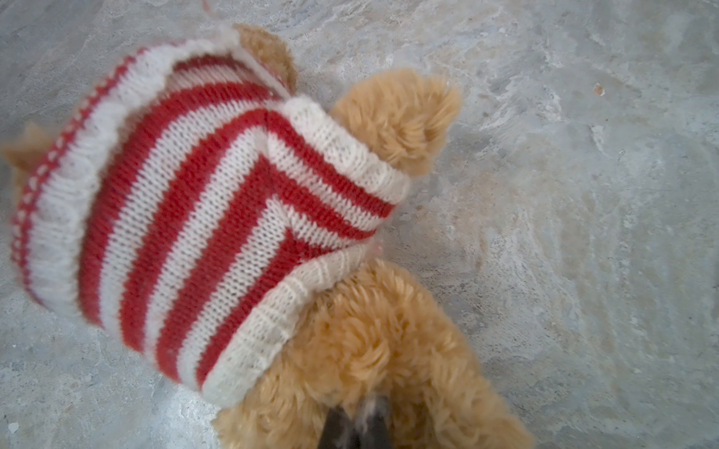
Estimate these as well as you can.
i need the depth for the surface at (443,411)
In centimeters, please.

The depth is 8.0 centimeters.

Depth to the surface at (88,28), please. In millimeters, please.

It's about 330 millimeters away.

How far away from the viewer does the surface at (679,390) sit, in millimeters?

About 158 millimeters.

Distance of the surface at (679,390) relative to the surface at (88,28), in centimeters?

They're about 60.7 centimeters apart.

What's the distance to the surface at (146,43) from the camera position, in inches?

12.2 inches, roughly.

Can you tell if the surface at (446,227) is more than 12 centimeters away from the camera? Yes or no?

yes

